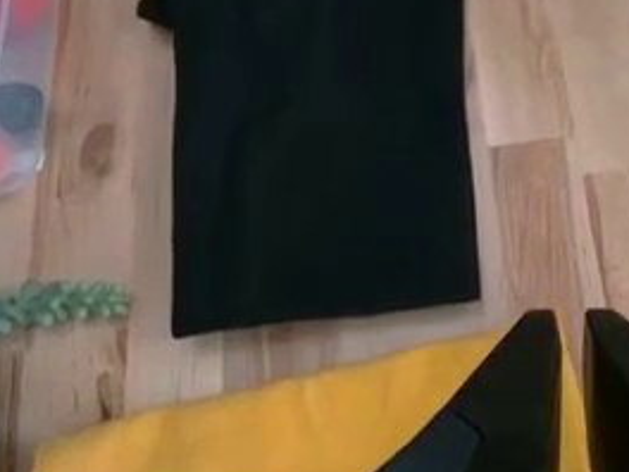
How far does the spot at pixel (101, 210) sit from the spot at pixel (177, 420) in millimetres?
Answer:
116 millimeters
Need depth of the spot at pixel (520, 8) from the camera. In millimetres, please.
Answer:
399 millimeters
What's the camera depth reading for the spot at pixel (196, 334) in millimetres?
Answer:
362 millimeters
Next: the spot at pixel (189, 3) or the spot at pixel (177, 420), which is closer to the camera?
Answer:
the spot at pixel (177, 420)
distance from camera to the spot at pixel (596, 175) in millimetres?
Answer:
356 millimeters
